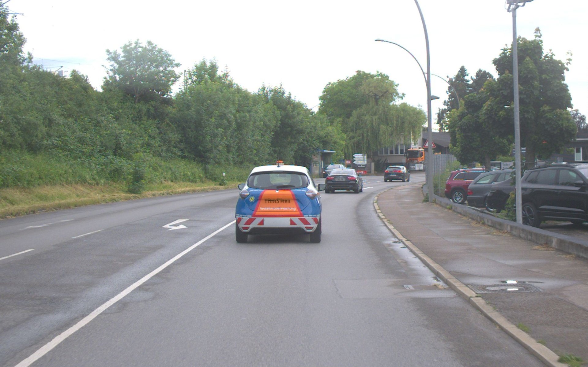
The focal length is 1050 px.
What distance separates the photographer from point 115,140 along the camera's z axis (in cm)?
5201

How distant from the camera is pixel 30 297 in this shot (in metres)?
11.8

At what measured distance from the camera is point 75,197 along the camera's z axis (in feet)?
125

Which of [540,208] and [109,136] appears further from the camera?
[109,136]

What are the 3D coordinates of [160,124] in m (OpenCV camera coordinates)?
(-7.92, -3.28, 62.93)

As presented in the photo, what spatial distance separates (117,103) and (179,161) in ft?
25.7

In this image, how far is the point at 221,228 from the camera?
954 inches

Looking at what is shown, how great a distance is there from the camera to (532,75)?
1101 inches

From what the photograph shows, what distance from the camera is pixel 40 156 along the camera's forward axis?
130ft

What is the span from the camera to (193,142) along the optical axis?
7030 centimetres

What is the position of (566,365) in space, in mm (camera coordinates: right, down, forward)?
(2035, 1367, 7785)

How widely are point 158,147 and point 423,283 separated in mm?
48640

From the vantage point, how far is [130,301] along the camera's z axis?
11547 millimetres

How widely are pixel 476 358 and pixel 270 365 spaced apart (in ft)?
5.33

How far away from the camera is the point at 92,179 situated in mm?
45208

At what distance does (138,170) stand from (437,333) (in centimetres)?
4453

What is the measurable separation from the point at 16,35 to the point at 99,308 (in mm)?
35908

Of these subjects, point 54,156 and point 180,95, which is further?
point 180,95

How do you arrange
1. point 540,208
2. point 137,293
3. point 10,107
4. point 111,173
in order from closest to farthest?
1. point 137,293
2. point 540,208
3. point 10,107
4. point 111,173

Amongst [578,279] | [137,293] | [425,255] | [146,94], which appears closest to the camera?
[137,293]

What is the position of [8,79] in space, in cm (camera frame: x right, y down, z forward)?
(-1138, -400, 4211)

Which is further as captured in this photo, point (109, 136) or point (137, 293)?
point (109, 136)

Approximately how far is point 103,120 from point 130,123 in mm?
5164
